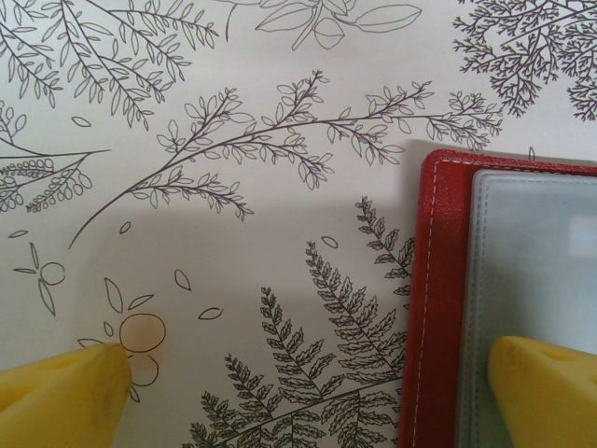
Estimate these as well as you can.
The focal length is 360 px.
gripper line-up move for the red card holder at x=430, y=383: Right by 3.2 centimeters and down by 0.7 centimeters
